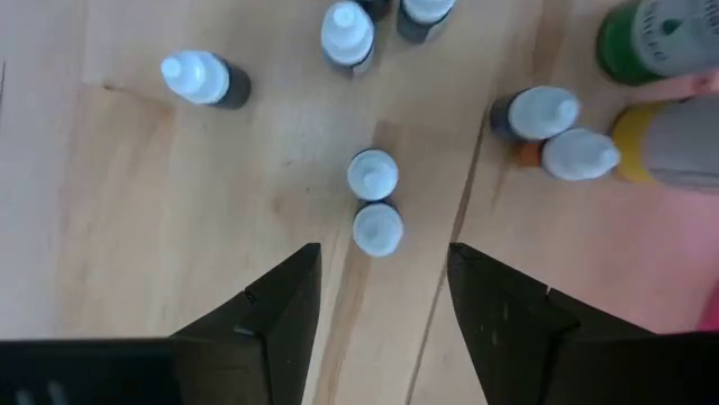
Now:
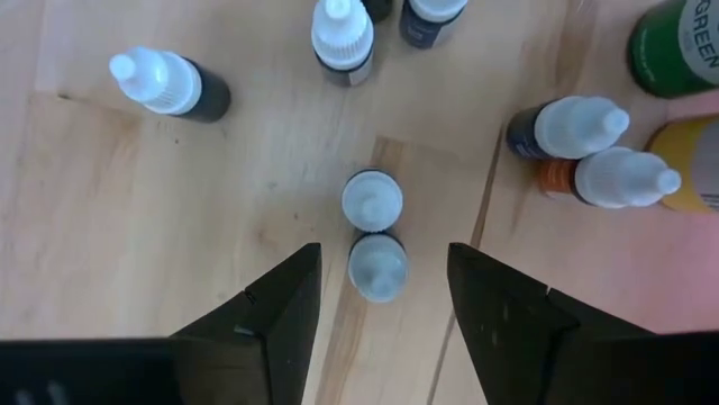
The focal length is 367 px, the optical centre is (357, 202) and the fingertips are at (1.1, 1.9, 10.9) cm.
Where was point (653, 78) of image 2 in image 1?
[614, 69]
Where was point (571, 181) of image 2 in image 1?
[540, 158]
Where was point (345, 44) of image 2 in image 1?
[349, 45]
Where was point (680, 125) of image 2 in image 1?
[637, 109]
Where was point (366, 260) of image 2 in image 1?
[368, 224]
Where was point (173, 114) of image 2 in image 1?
[205, 103]
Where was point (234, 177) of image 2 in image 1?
[254, 157]
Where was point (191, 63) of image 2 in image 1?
[222, 61]
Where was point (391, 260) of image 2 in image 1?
[389, 224]
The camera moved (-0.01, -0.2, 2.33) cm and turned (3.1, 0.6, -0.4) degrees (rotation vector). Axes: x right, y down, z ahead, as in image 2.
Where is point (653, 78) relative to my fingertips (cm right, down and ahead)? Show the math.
Match in image 1: (614, 69)
Lens distortion: small
With the camera's turn undone = (614, 69) rotated by (-3.1, -0.6, 0.4) degrees = (605, 94)
Disparity in x = 605 - 653 = -48 px
Pixels from centre = 605 - 357 = 248 px
Depth = (focal length × move right - pixels from centre × move ahead) / disparity = (367 × (-0.01) - 248 × 2.33) / (-48) = (-3.67 - 577.84) / (-48) = -581.51 / (-48) = 12.1 cm
Right of the camera ≈ 9.9 cm
Down from the camera ≈ -4.2 cm
Offset = (right, down, depth) - fingertips = (9.9, -4.2, 12.1) - (1.1, 1.9, 10.9) = (8.8, -6.1, 1.2) cm
Between the fingers? no
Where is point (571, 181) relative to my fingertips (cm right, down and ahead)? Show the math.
Match in image 1: (540, 158)
Lens distortion: small
With the camera's turn undone = (540, 158) rotated by (-3.1, -0.6, 0.4) degrees = (535, 179)
Disparity in x = 535 - 571 = -36 px
Pixels from centre = 535 - 357 = 178 px
Depth = (focal length × move right - pixels from centre × move ahead) / disparity = (367 × (-0.01) - 178 × 2.33) / (-36) = (-3.67 - 414.74) / (-36) = -418.41 / (-36) = 11.6 cm
Right of the camera = (x - centre x) × depth / focal length = (571 - 357) × 11.6 / 367 = 6.8 cm
Down from the camera = (y - centre y) × depth / focal length = (181 - 202) × 11.6 / 367 = -0.7 cm
Offset = (right, down, depth) - fingertips = (6.8, -0.7, 11.6) - (1.1, 1.9, 10.9) = (5.7, -2.6, 0.7) cm
Between the fingers? no
